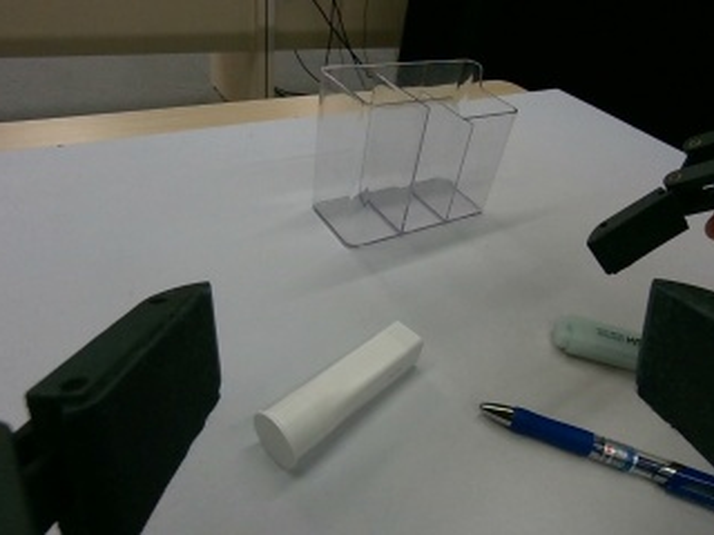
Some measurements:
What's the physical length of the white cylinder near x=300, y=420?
About 3.5 inches
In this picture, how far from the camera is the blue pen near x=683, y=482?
About 8.7 inches
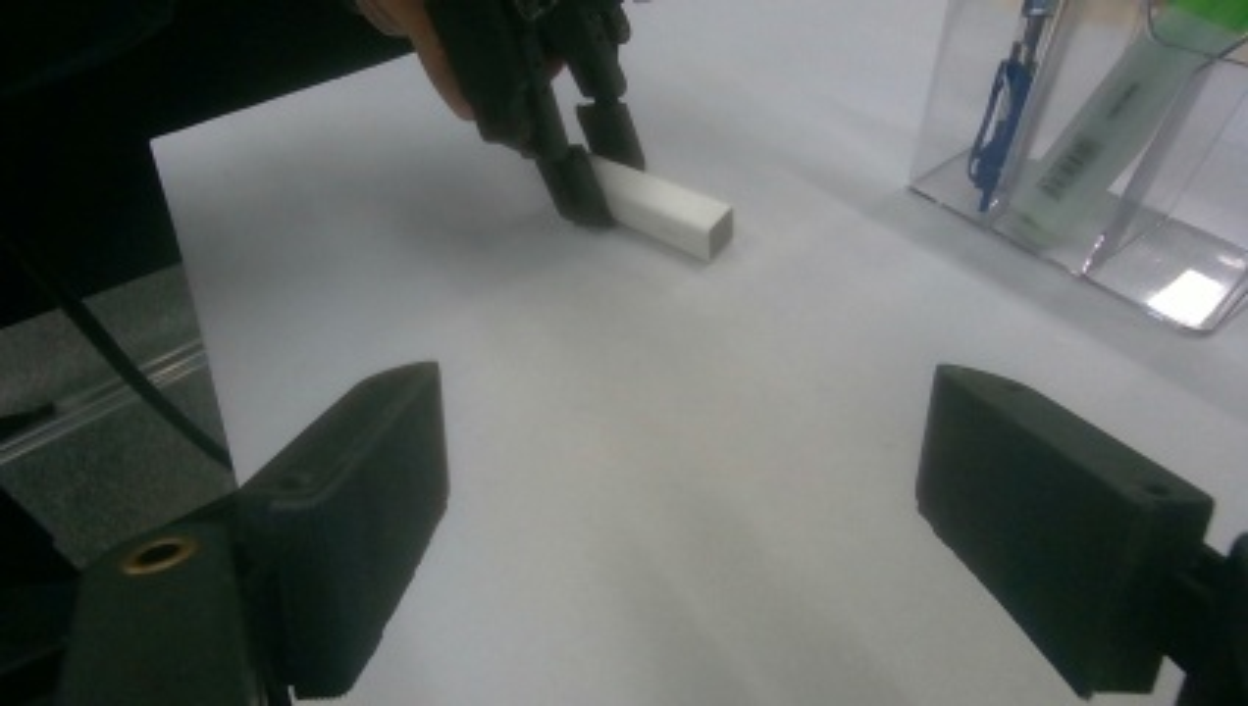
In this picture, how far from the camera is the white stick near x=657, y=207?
About 10.8 inches
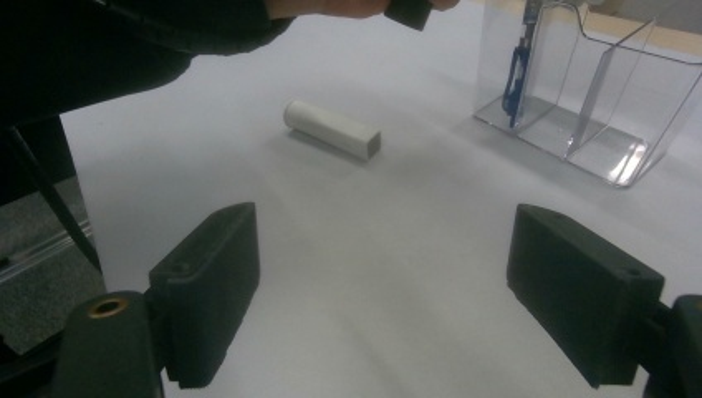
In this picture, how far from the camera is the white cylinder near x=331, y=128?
About 11.3 inches
